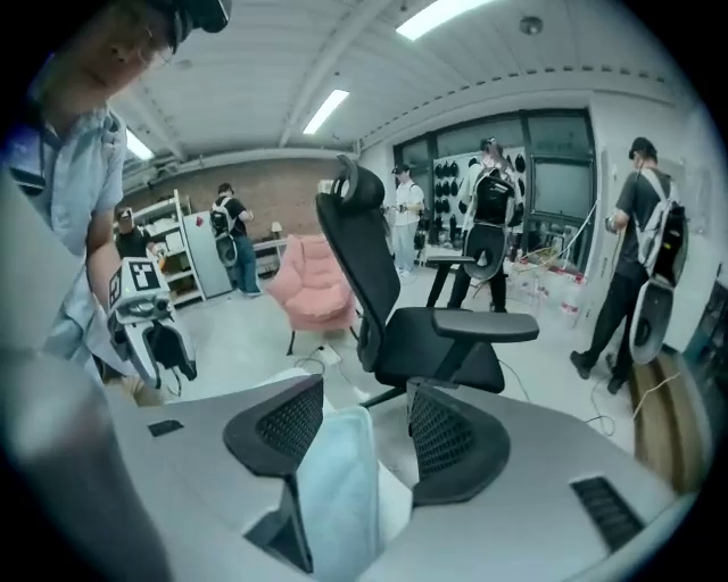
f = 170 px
- camera range to the pink cushion at (x=319, y=285) (cm): 140.2
- camera range to the surface at (x=399, y=417) (cm): 79.1
- camera range to the black chair at (x=432, y=323) (cm): 36.4
- camera range to the surface at (x=362, y=251) (cm): 50.5
- camera range to the surface at (x=233, y=318) (cm): 183.8
